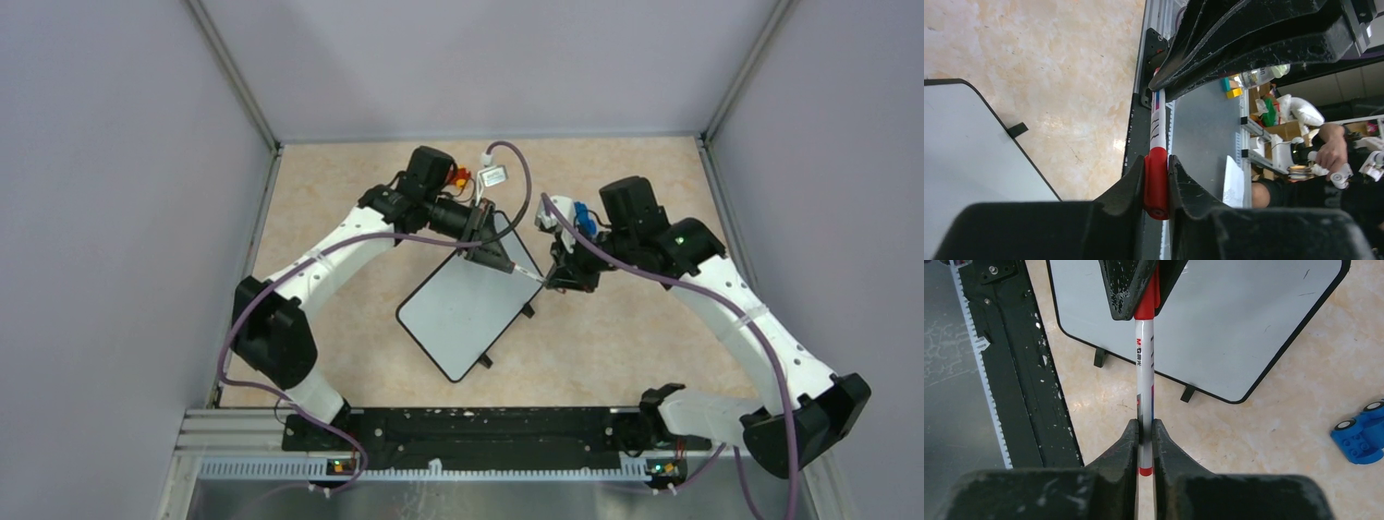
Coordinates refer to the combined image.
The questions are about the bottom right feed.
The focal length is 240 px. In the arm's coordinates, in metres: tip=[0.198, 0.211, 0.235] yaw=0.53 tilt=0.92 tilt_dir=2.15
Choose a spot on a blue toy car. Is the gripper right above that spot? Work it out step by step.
Blue toy car: at (1361, 431)
Spot straight below the gripper: (1160, 412)
Gap right in the image ≈ 0.276 m
Gap up in the image ≈ -0.026 m
Image right, in the arm's axes = (cos(yaw), sin(yaw)) = (cos(0.53), sin(0.53)) = (0.863, 0.506)
Image up, in the arm's axes = (-sin(yaw), cos(yaw)) = (-0.506, 0.863)
Move = gap right × image right + gap up × image up = 0.276 × (0.863, 0.506) + (-0.026) × (-0.506, 0.863) = (0.251, 0.117) m
New position = tip + move = (0.198, 0.211) + (0.251, 0.117) = (0.449, 0.328) m
Length of the move = √(0.251² + 0.117²) = 0.277 m
Lined up (within 0.02 m)? 0.277 ≥ 0.02, so no
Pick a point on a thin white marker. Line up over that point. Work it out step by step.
Thin white marker: at (1143, 378)
Spot straight below the gripper: (1160, 412)
Gap right in the image ≈ 0.000 m
Gap up in the image ≈ 0.026 m
Image right, in the arm's axes = (cos(yaw), sin(yaw)) = (cos(0.53), sin(0.53)) = (0.863, 0.506)
Image up, in the arm's axes = (-sin(yaw), cos(yaw)) = (-0.506, 0.863)
Move = gap right × image right + gap up × image up = 0.000 × (0.863, 0.506) + 0.026 × (-0.506, 0.863) = (-0.013, 0.022) m
New position = tip + move = (0.198, 0.211) + (-0.013, 0.022) = (0.185, 0.233) m
Length of the move = √((-0.013)² + 0.022²) = 0.026 m
Lined up before moving (within 0.02 m)? 0.026 ≥ 0.02, so no
